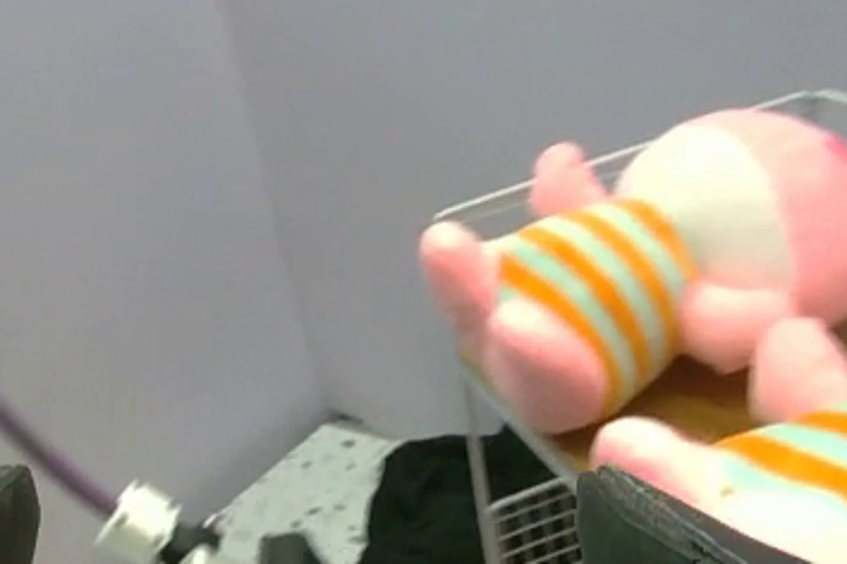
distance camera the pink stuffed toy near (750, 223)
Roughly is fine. 0.34 m
